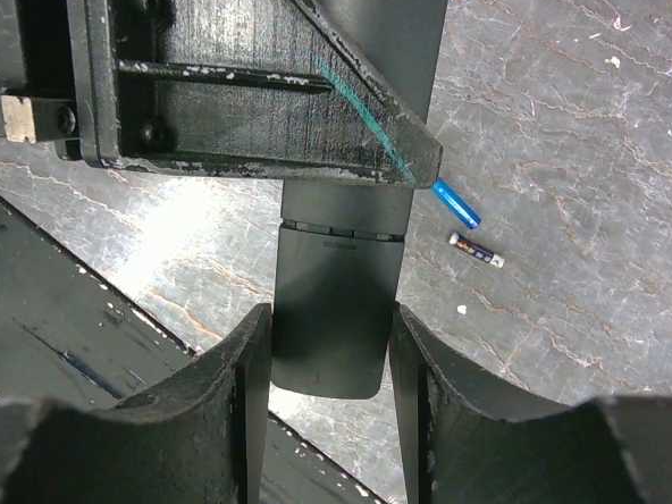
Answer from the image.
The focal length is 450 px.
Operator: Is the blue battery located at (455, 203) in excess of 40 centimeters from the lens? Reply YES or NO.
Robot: NO.
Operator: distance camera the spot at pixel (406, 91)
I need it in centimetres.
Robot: 11.8 centimeters.
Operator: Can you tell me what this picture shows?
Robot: A black gripper holds a dark, smooth rectangular object over a grey veined surface, with a small blue cylinder and a small dark cylinder with pale ends lying nearby.
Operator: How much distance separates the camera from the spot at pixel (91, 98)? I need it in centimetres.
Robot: 10.0 centimeters.
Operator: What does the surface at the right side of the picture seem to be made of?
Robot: Marble or a marble-like stone
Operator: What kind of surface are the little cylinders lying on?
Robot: A grey, veined, shiny surface
